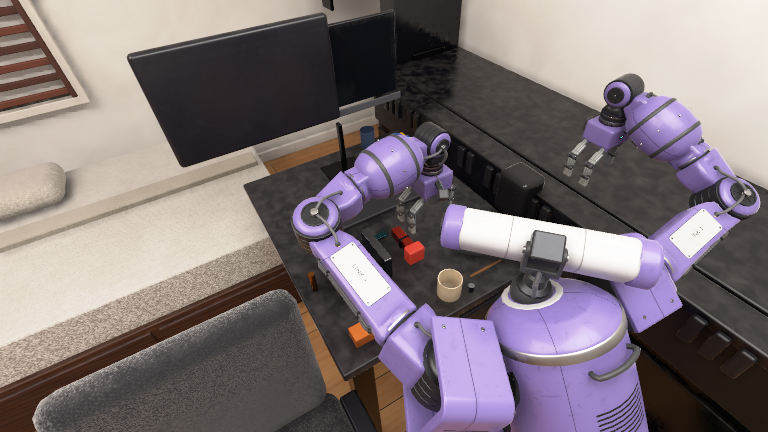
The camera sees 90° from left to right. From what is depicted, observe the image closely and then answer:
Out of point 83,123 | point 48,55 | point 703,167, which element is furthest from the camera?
point 83,123

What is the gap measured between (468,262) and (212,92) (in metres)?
0.99

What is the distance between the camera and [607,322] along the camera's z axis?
566 millimetres

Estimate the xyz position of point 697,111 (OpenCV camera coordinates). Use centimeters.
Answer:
(113.5, -37.8, 139.8)

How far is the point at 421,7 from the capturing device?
2.07 meters

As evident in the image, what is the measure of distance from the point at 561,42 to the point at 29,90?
9.271 ft

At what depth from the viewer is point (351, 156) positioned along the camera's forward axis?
5.841ft

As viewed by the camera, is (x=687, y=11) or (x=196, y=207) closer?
(x=687, y=11)

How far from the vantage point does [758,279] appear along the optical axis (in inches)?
41.31

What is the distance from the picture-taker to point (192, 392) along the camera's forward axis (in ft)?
2.74

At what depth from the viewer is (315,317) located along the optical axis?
46.46 inches

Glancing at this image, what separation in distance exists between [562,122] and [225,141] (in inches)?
54.04

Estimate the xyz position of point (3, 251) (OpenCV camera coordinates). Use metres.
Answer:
(-1.747, 0.163, 1.774)

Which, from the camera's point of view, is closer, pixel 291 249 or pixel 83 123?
pixel 291 249

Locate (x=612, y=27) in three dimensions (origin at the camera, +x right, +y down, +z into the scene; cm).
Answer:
(91.3, -75.3, 154.3)

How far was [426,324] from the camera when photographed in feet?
2.14

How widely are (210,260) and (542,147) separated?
4.839ft

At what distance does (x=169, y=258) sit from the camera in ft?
5.58

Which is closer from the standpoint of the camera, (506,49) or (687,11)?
(687,11)

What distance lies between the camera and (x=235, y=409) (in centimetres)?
96.0

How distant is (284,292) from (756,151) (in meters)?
1.58

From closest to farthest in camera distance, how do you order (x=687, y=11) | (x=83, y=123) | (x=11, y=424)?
(x=687, y=11) → (x=11, y=424) → (x=83, y=123)

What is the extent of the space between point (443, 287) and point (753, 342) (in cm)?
75.3
